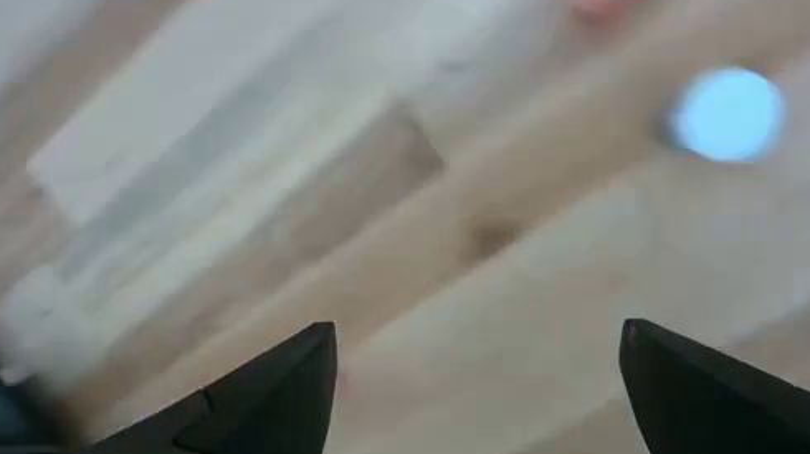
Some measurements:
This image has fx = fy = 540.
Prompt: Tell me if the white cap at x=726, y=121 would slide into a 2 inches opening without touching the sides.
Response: yes

